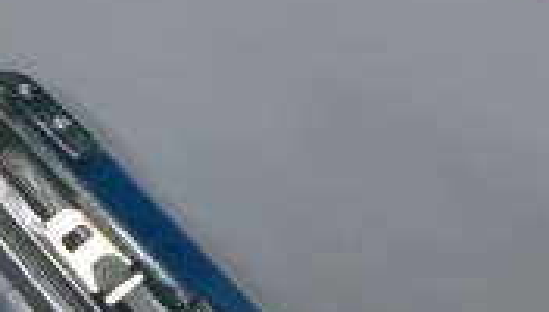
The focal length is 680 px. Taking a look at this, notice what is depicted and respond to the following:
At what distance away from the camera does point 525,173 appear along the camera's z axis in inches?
8.00

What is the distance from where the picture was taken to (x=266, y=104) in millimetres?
214

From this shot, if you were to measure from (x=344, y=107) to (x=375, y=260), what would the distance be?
0.178 ft

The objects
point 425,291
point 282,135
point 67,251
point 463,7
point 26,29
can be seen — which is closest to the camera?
point 67,251

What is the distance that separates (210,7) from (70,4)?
2.00 inches

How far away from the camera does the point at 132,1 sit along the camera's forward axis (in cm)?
24.1

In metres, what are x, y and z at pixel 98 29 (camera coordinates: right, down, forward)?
(-0.061, -0.044, 0.230)

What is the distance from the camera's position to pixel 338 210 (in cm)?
19.1

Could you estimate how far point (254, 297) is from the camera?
173 millimetres

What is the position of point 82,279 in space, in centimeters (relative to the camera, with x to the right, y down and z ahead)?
(-4.0, 2.6, 14.0)

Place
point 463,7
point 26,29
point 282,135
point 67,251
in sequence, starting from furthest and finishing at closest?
point 463,7
point 26,29
point 282,135
point 67,251

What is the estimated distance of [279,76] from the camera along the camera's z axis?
0.222 metres

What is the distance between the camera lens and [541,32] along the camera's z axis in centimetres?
24.2

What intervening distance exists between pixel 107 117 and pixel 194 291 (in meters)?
0.087

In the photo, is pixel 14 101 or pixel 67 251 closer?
pixel 67 251

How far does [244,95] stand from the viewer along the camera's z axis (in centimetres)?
21.6

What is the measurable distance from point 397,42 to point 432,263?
0.085 m

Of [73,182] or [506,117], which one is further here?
[506,117]

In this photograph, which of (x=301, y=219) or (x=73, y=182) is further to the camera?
(x=301, y=219)

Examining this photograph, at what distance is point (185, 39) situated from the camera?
230mm

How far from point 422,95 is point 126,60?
97mm

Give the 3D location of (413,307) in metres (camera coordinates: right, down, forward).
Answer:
(0.035, 0.038, 0.175)

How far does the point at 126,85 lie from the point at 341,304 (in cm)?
9.7
